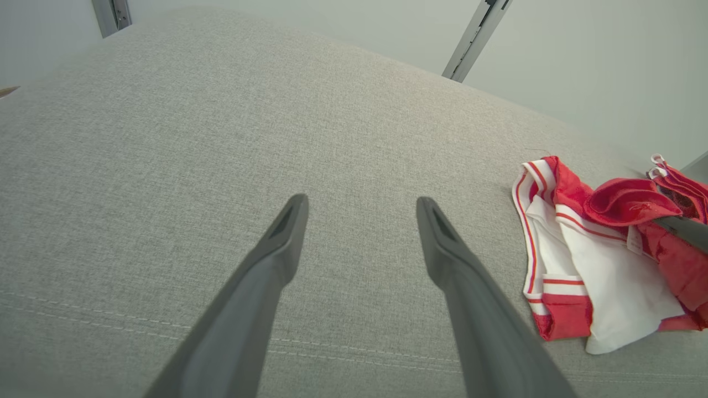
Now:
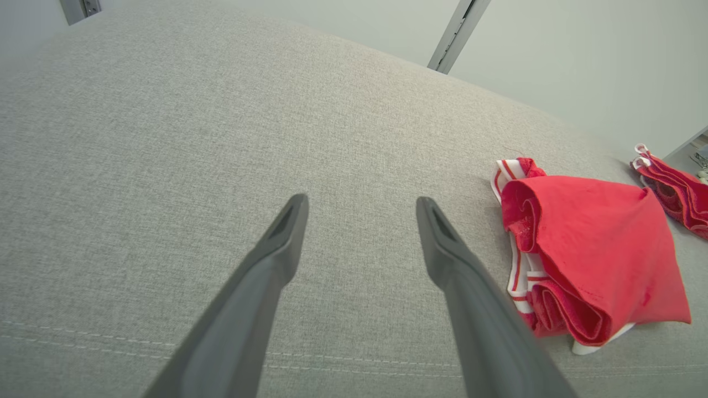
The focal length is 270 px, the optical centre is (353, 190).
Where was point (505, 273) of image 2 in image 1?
[521, 277]
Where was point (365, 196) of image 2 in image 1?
[387, 199]
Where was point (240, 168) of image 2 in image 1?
[273, 170]
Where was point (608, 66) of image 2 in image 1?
[624, 75]
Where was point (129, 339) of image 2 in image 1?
[174, 323]
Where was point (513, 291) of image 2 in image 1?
[529, 293]
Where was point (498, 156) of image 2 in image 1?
[515, 163]
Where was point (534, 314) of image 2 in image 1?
[549, 316]
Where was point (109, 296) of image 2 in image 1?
[157, 283]
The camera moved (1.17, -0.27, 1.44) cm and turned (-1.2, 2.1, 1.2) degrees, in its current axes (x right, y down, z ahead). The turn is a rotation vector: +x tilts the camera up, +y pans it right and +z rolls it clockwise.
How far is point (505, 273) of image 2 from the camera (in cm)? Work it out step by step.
In image 1: (521, 277)
Lens distortion: small
Without the rotation = (521, 277) rotated by (1.2, -2.1, -1.2) degrees = (508, 266)
Shift in y = 266 - 273 = -7 px, too small to triangulate
Depth ≈ 23.2 cm
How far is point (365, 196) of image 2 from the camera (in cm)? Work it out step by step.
In image 1: (387, 199)
Lens distortion: small
Without the rotation = (387, 199) rotated by (1.2, -2.1, -1.2) degrees = (377, 193)
Shift in x = 377 - 365 = 12 px
Pixels from centre = 377 - 353 = 24 px
Depth = (focal length · move right - pixels from centre · move ahead) / shift = (270 · 1.17 - 24 · 1.44) / 12 = (315.9 - 34.56) / 12 = 281.34 / 12 = 23.4 cm
